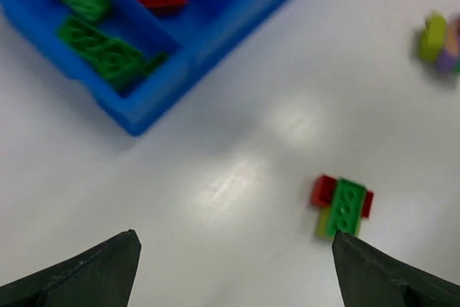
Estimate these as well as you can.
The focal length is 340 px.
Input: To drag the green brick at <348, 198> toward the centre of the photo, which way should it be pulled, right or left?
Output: left
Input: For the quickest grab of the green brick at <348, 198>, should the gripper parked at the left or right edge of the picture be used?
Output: right
